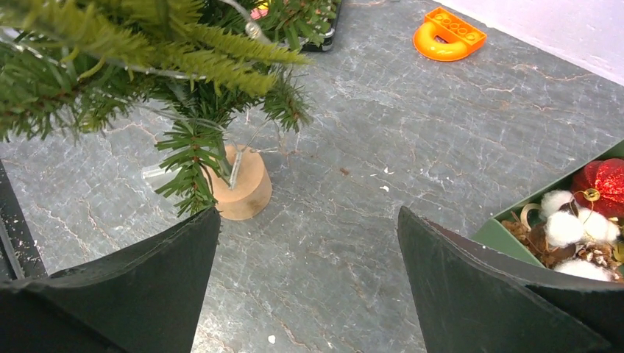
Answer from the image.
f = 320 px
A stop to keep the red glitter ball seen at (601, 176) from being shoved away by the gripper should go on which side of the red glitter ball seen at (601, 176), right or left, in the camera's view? Right
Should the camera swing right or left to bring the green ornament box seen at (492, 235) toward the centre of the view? Right
